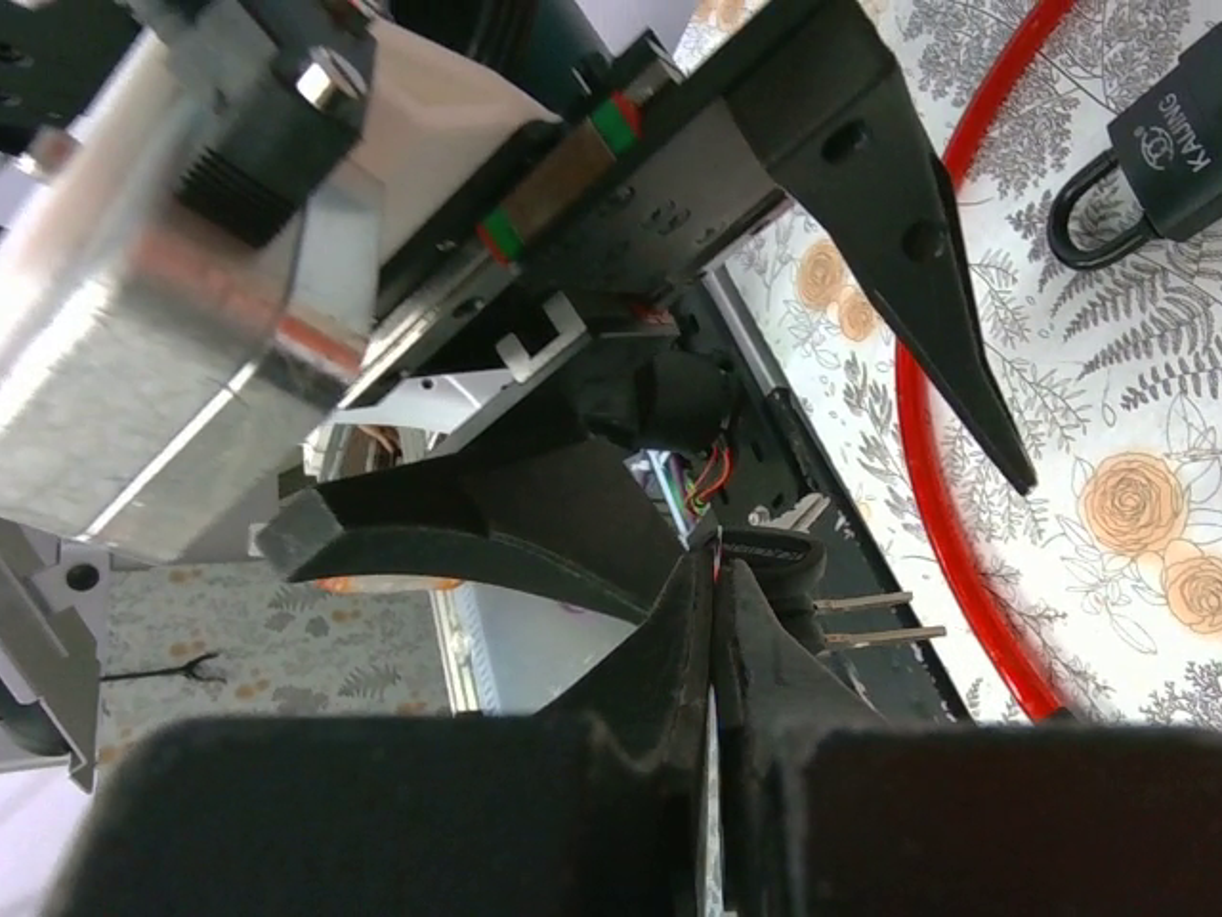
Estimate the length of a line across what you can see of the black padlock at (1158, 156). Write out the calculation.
Actual span ≈ 5.1 cm
Edges: (1128, 110), (1205, 226)
Apparent span = √((1205 - 1128)² + (226 - 110)²) = 139 px
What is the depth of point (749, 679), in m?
0.088
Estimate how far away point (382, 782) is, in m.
0.032
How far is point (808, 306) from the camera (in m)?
0.466
